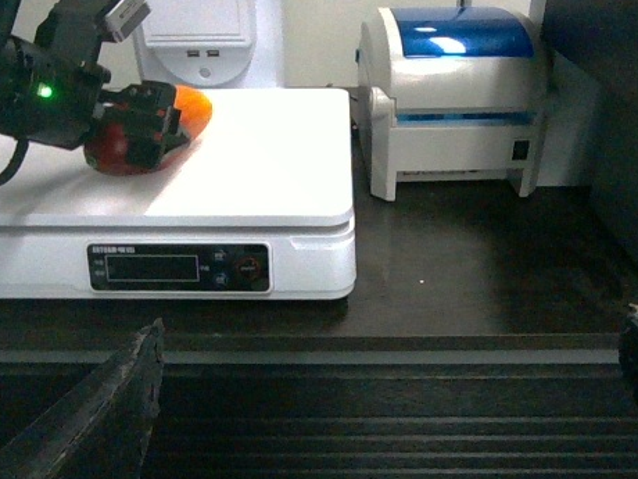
On which side, left or right, of the fingers is the scale?
Answer:
left
How far forward until the jaws are level with the scale? Measure in mm. A rough figure will do.
Answer:
257
